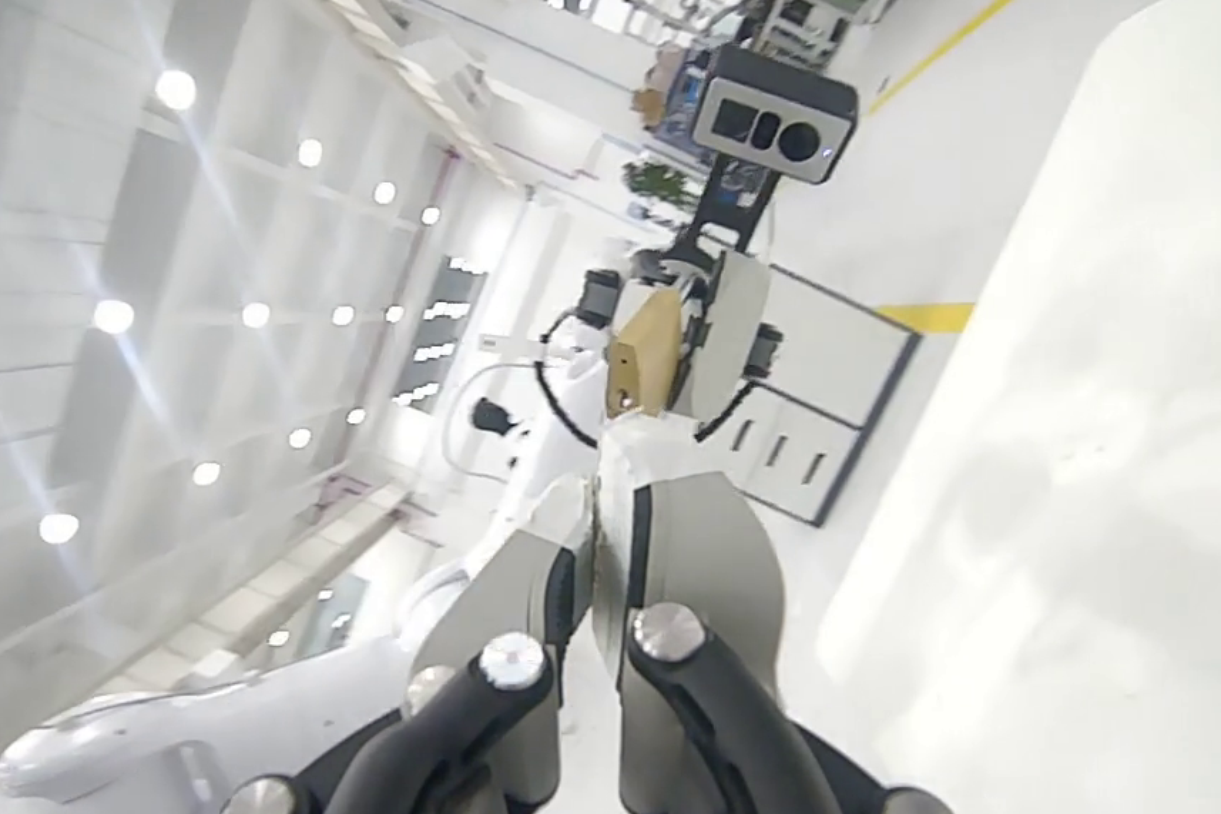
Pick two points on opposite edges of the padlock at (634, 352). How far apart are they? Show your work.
True span ≈ 2.5 cm
Opposite edges: (607, 352), (681, 352)
Apparent span = 681 - 607 = 74 px
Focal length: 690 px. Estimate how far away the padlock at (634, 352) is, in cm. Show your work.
Distance from the camera = focal length · true span / apparent span = 690 · 2.5 / 74 = 23.3 cm
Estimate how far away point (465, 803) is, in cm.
8.1
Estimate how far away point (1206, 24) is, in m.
0.428
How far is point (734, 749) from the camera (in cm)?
7.4
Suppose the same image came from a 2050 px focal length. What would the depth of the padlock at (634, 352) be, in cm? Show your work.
Distance from the camera = focal length · true span / apparent span = 2050 · 2.5 / 74 = 69.3 cm
